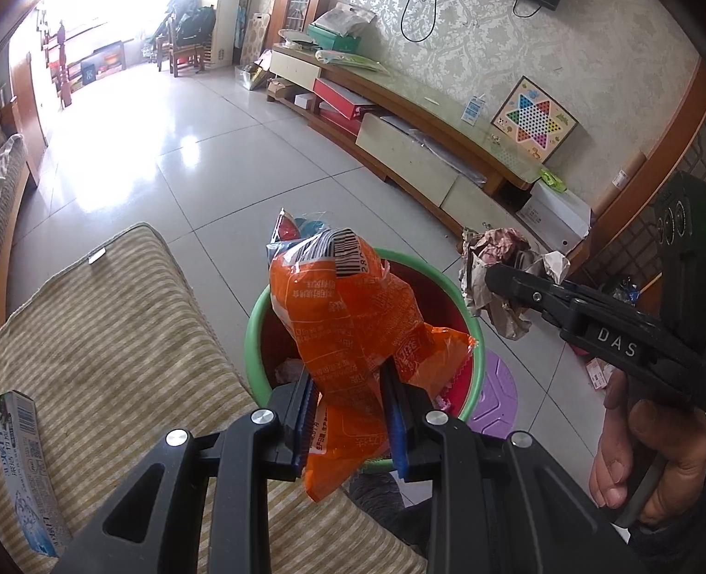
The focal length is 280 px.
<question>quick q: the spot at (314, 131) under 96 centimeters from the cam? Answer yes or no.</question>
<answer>No.</answer>
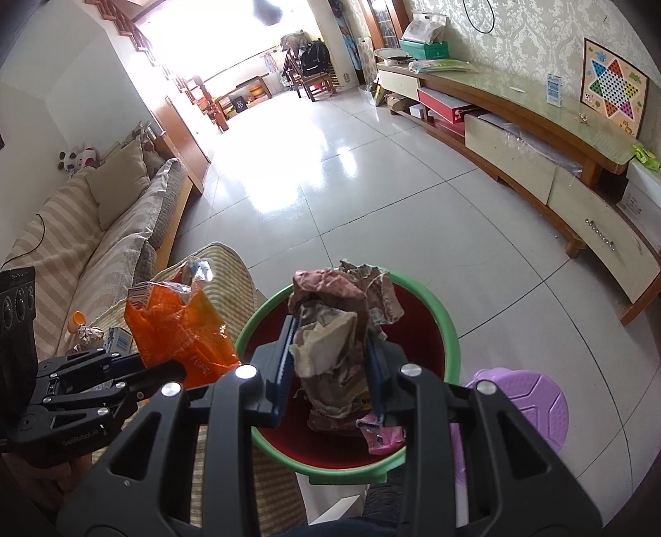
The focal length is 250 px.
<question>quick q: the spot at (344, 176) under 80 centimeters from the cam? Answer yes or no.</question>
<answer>No.</answer>
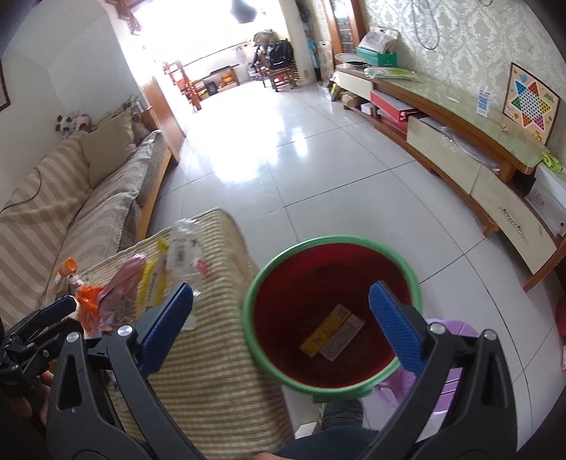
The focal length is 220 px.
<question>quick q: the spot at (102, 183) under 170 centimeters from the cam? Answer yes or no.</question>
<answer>Yes.</answer>
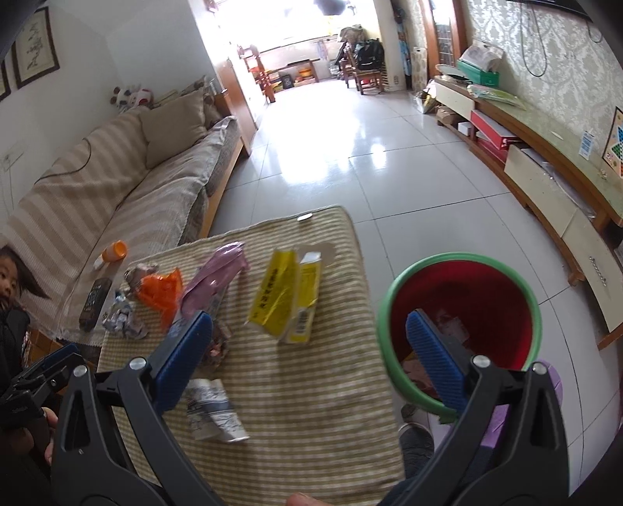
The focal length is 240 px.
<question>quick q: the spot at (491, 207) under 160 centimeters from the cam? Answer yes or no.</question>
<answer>Yes.</answer>
